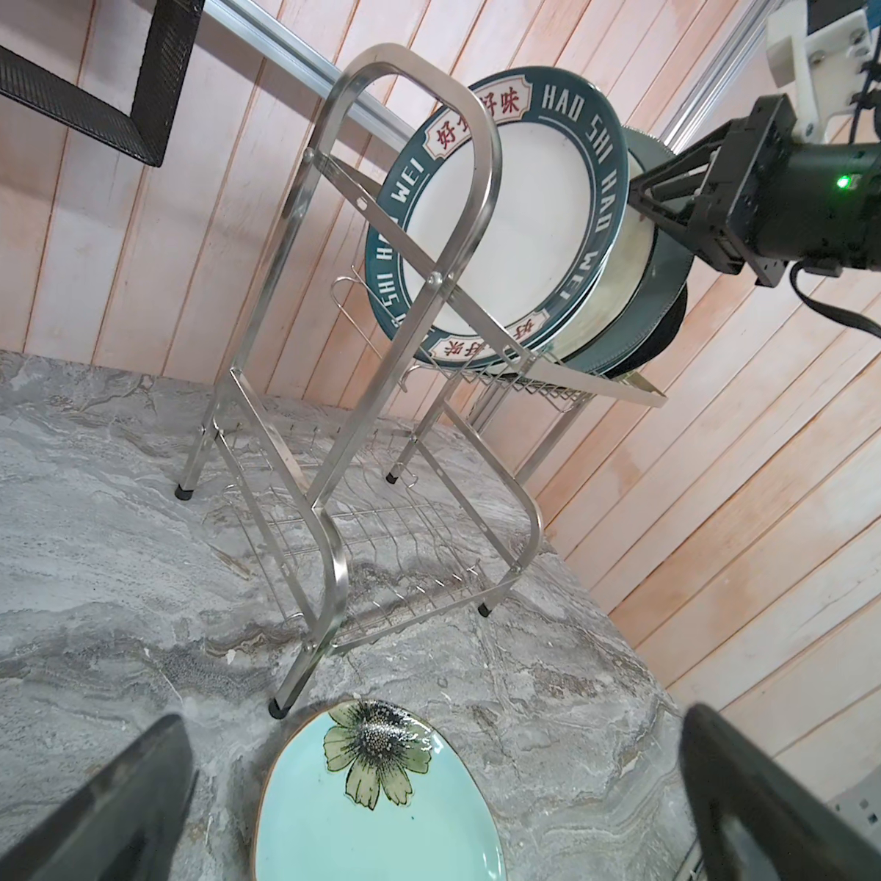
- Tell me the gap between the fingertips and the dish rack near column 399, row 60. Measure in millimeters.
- 341 mm
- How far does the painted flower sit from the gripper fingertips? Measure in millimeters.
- 356 mm
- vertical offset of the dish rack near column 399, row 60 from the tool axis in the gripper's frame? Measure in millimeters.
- up 150 mm
